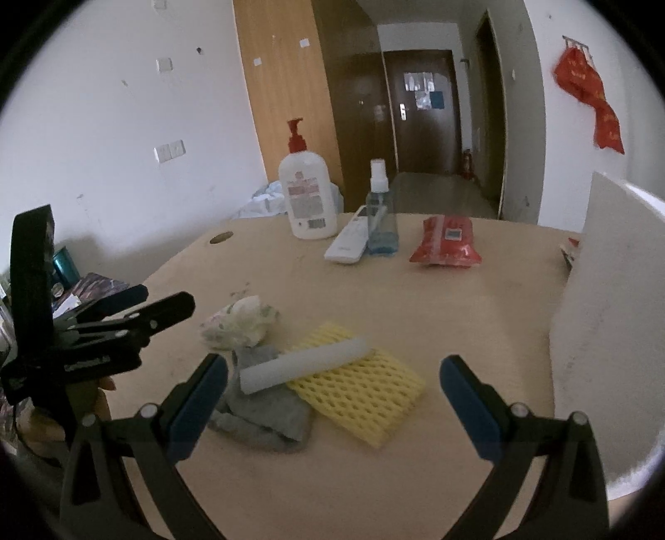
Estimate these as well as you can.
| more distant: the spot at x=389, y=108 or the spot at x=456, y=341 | The spot at x=389, y=108 |
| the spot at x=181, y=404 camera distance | 0.07 meters |
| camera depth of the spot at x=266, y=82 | 1.26 meters |
